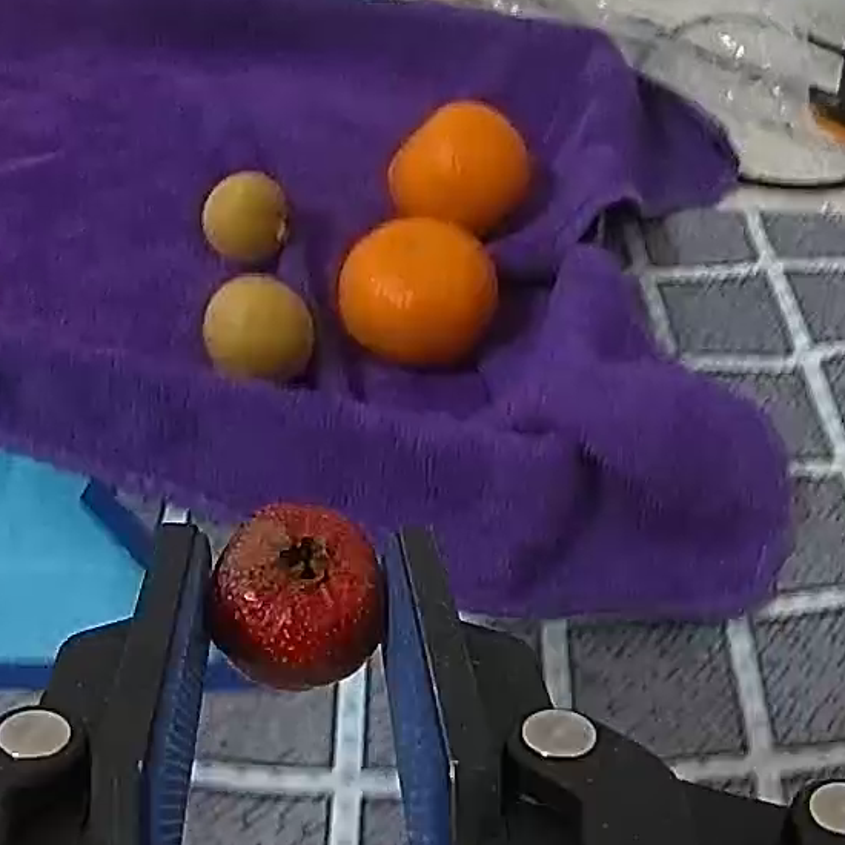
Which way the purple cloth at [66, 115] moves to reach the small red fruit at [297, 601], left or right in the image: right.
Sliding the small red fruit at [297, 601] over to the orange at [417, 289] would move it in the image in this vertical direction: up.
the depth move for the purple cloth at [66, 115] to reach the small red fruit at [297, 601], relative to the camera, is closer
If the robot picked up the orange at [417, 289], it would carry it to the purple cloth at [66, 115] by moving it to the left in the frame.
